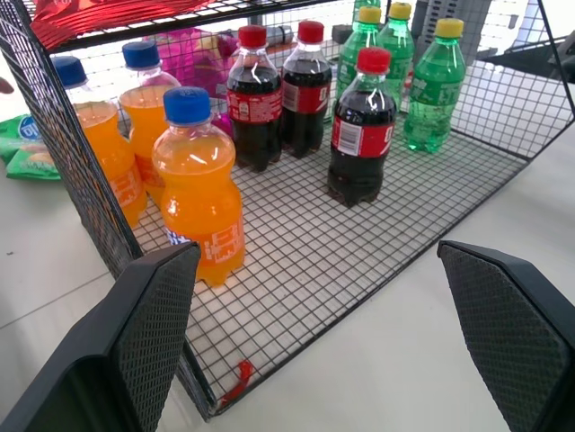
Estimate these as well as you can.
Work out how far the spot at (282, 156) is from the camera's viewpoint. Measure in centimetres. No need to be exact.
47
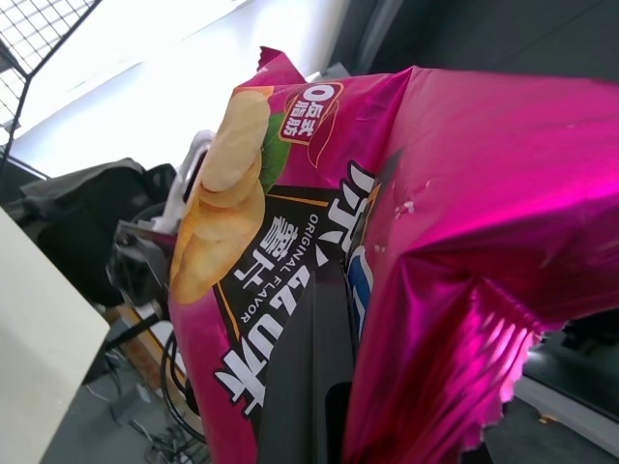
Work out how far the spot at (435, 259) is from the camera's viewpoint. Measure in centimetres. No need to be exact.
7
